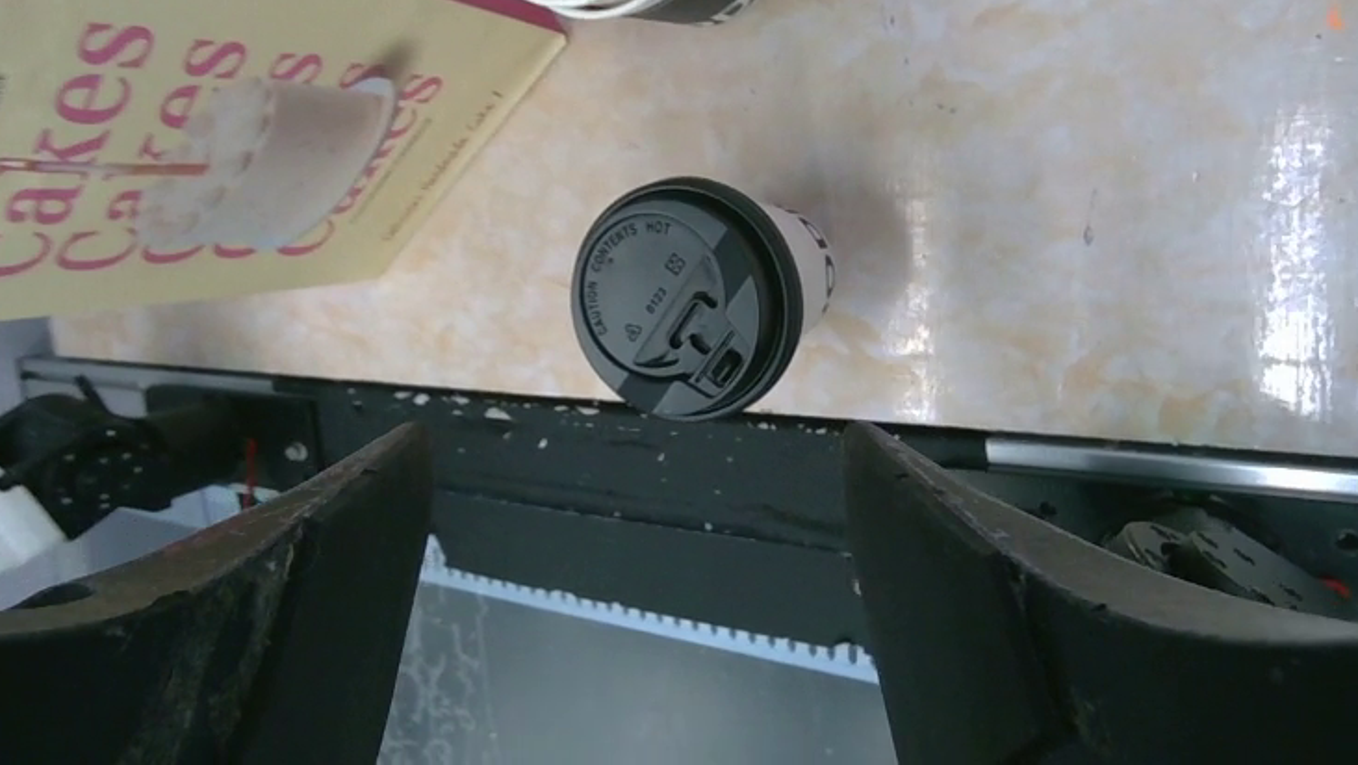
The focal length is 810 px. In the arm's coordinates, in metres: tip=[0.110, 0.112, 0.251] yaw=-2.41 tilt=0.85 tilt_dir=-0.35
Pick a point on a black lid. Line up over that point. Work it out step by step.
Black lid: pixel (689, 301)
Where the gripper would land: (901, 303)
Error right in the picture ≈ -0.051 m
Error up in the picture ≈ 0.009 m
Picture right, in the arm's axes = (cos(yaw), sin(yaw)) = (cos(-2.41), sin(-2.41)) = (-0.744, -0.668)
Picture up, in the arm's axes = (-sin(yaw), cos(yaw)) = (0.668, -0.744)
Move = error right * picture right + error up * picture up = -0.051 * (-0.744, -0.668) + 0.009 * (0.668, -0.744) = (0.044, 0.027) m
New position = tip + move = (0.110, 0.112) + (0.044, 0.027) = (0.154, 0.139) m
Length of the move = sqrt(0.044^2 + 0.027^2) = 0.052 m
Already lined up (within 0.02 m)? 0.052 >= 0.02, so no
